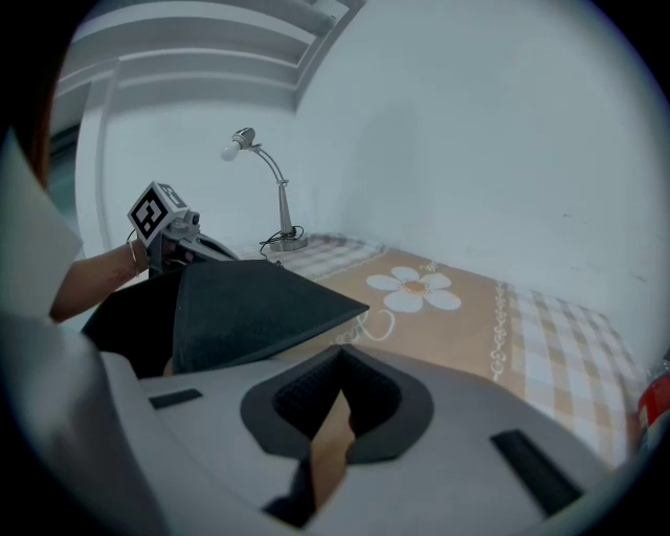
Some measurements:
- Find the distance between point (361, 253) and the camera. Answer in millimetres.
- Approximately 479 millimetres.
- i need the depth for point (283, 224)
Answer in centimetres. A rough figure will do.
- Approximately 57 centimetres.
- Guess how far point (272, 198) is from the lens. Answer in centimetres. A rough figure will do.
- Approximately 73 centimetres.
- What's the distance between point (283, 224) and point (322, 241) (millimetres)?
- Approximately 170 millimetres.
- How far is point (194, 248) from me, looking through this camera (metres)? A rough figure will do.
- Approximately 0.17 metres.
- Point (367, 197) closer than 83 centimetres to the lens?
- Yes.
